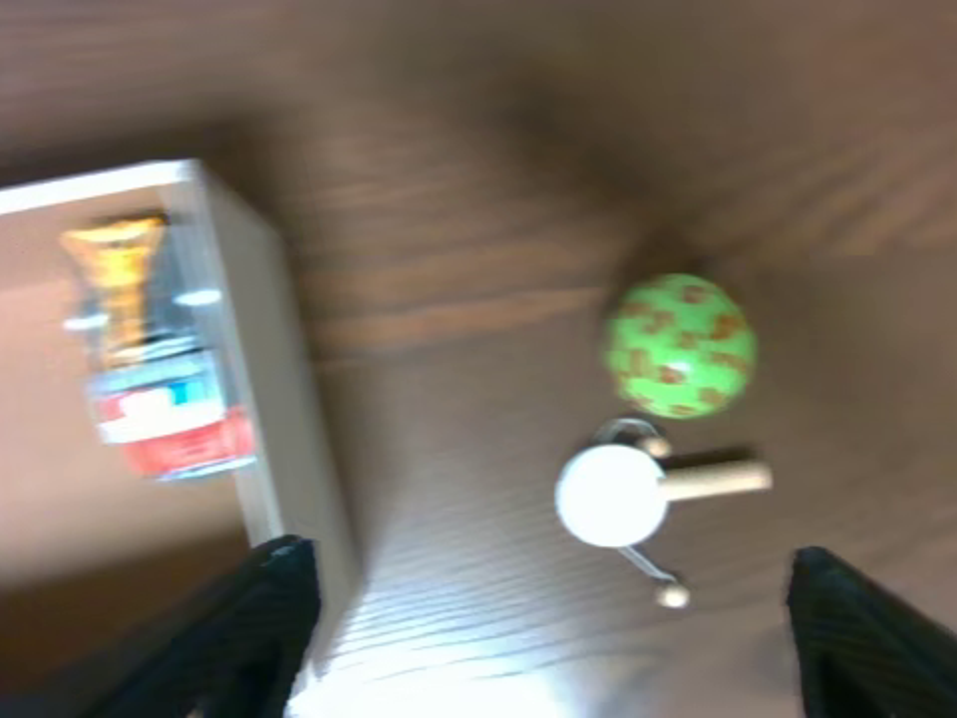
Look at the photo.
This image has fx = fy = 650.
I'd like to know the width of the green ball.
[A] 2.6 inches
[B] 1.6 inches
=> A
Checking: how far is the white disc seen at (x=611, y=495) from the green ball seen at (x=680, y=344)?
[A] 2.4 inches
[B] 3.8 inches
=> B
